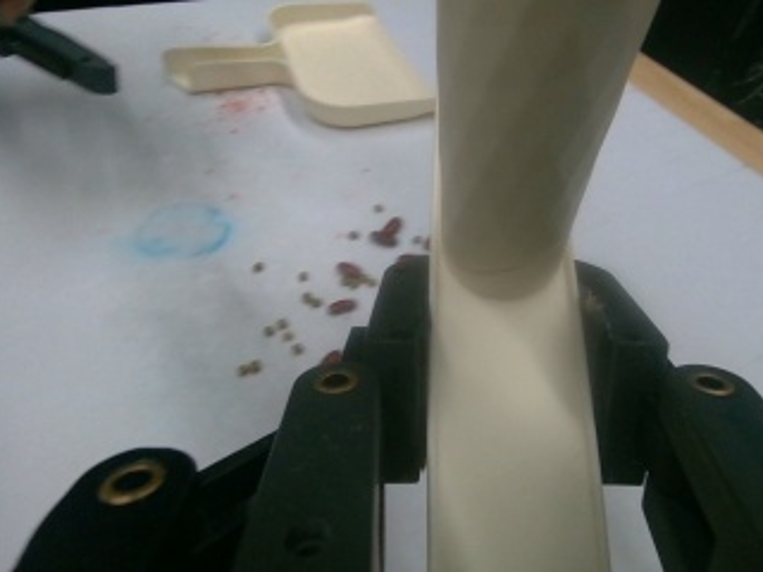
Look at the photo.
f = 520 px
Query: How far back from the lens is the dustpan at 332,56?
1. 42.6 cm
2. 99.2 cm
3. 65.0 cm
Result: 1
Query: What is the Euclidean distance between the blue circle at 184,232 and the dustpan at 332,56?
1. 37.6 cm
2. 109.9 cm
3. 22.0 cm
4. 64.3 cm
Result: 3
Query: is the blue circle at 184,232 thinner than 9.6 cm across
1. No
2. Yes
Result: 2
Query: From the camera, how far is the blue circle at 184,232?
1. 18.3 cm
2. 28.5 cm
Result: 2
